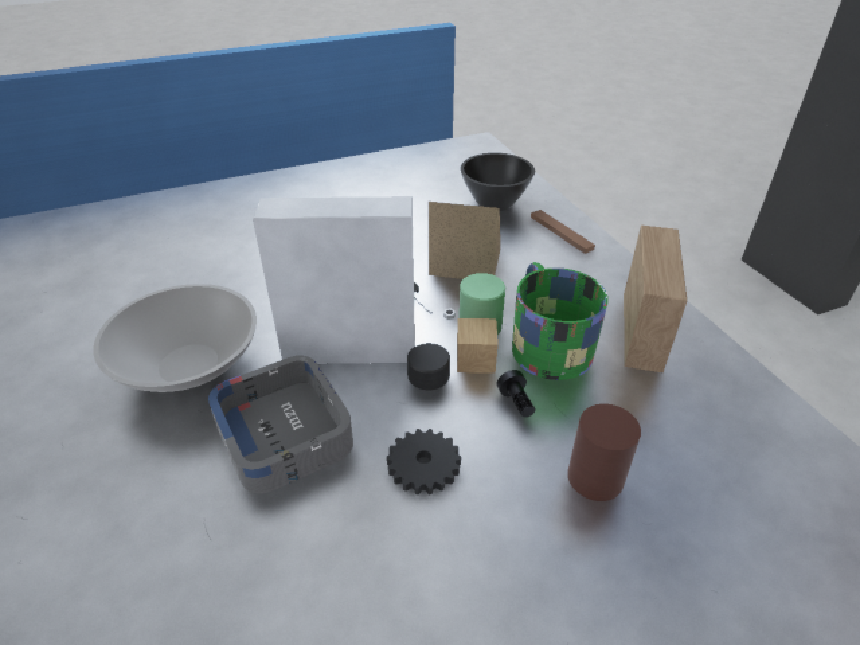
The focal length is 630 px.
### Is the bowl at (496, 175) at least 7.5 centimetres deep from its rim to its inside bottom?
No

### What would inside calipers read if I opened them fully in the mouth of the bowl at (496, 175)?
7.7 centimetres

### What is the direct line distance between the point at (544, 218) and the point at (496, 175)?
9.1 centimetres

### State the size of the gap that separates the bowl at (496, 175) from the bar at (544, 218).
2.2 centimetres

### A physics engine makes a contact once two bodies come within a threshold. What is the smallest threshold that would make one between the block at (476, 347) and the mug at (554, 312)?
1.5 centimetres

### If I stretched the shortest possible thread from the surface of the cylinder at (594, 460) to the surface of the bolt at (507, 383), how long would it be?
4.4 centimetres

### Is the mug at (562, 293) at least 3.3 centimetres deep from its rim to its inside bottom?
Yes

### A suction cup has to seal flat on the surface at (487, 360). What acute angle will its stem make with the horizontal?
0°

